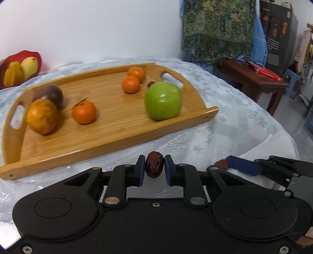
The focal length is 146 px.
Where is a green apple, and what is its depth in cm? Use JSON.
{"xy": [163, 101], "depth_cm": 20.2}
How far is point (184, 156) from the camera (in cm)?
20.1
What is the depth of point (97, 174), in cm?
8.5
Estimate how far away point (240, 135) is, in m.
0.249
